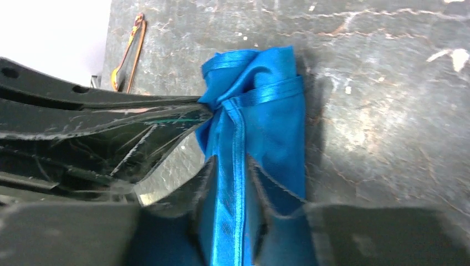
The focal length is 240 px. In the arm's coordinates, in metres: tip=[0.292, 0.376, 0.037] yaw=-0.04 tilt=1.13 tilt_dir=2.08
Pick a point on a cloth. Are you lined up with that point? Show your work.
Cloth: pixel (253, 98)
Spot straight below the gripper: (234, 160)
Gap right in the picture ≈ 0.018 m
Gap up in the picture ≈ 0.038 m
Picture right, in the arm's axes = (cos(yaw), sin(yaw)) = (cos(-0.04), sin(-0.04)) = (0.999, -0.040)
Picture up, in the arm's axes = (-sin(yaw), cos(yaw)) = (0.040, 0.999)
Move = gap right * picture right + gap up * picture up = 0.018 * (0.999, -0.040) + 0.038 * (0.040, 0.999) = (0.020, 0.037) m
Target = tip + move = (0.292, 0.376) + (0.020, 0.037) = (0.312, 0.413) m
Distance to move = sqrt(0.020^2 + 0.037^2) = 0.042 m
Lined up (within 0.02 m)? 0.042 >= 0.02, so no
